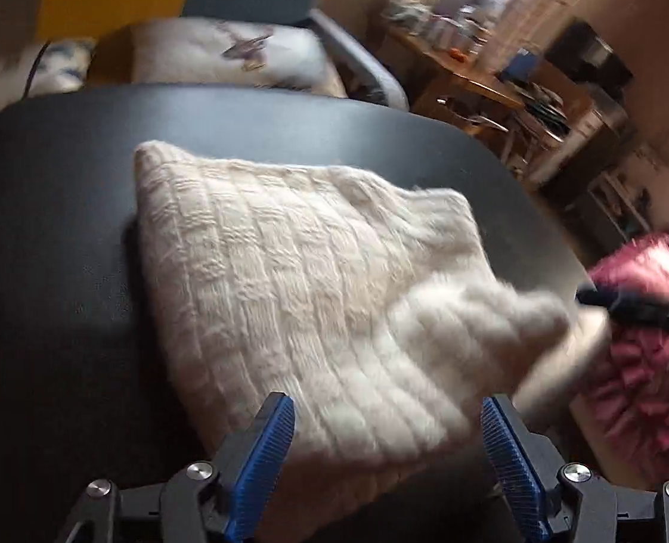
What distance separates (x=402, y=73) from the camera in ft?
4.502

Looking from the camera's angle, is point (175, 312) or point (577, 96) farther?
point (577, 96)

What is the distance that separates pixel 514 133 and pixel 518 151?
149mm

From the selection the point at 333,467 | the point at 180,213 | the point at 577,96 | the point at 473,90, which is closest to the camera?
the point at 333,467

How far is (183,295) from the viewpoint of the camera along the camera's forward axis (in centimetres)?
20.7

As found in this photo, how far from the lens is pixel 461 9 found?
1.276 m

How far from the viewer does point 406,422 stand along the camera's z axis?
19.2cm

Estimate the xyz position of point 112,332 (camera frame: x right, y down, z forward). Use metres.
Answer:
(-0.157, 0.039, 0.221)

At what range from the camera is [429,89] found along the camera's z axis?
1.090m

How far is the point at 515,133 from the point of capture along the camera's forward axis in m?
1.522

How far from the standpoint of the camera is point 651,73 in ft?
5.336

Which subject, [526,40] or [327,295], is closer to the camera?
[327,295]

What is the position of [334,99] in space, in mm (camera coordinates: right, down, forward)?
(-8, -284, 562)

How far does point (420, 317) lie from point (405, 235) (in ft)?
0.289

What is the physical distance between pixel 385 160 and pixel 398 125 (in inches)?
5.64

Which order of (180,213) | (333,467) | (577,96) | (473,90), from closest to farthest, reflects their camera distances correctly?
(333,467)
(180,213)
(473,90)
(577,96)

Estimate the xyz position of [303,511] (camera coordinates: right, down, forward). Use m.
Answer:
(-0.024, 0.146, 0.191)

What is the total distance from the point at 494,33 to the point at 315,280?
157.4 cm

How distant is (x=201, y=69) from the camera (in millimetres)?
633

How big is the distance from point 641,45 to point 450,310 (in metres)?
3.040

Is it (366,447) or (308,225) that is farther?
(308,225)

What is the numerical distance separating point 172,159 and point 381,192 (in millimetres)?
180

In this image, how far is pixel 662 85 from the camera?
1.600 meters
